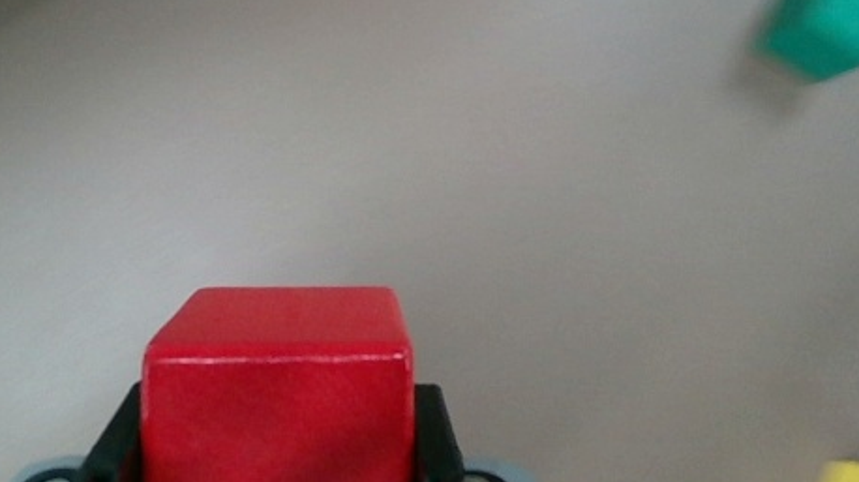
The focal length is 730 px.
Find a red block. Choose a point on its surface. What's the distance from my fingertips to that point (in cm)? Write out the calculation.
Where the fingertips would meet: at (284, 421), depth ≈ 16.4 cm
Red block: at (276, 391), depth ≈ 12.7 cm
Ahead = object depth − fingertip depth = 12.7 − 16.4 = -3.7 cm
Right of the fingertips ≈ 0.1 cm
Down from the fingertips ≈ -2.0 cm
Straight-line distance = √(ahead² + right² + down²) = √((-3.7)² + 0.1² + (-2.0)²) = 4.2 cm
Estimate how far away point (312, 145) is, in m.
0.406
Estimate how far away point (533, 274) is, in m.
0.412
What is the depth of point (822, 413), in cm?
42.3
